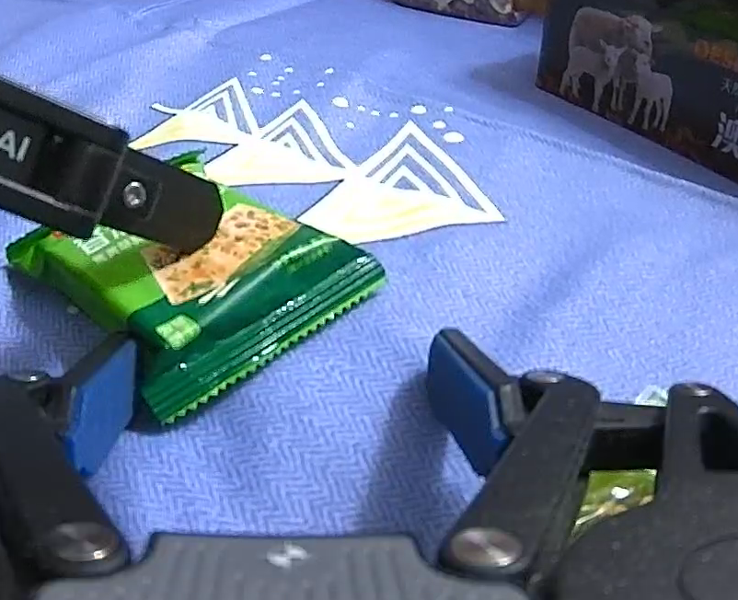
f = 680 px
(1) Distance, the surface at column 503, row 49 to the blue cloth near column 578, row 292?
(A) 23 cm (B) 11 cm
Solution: A
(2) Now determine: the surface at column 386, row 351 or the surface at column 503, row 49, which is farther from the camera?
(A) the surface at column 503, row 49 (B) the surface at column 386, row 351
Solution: A
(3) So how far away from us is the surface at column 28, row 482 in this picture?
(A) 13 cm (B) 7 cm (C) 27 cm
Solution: B
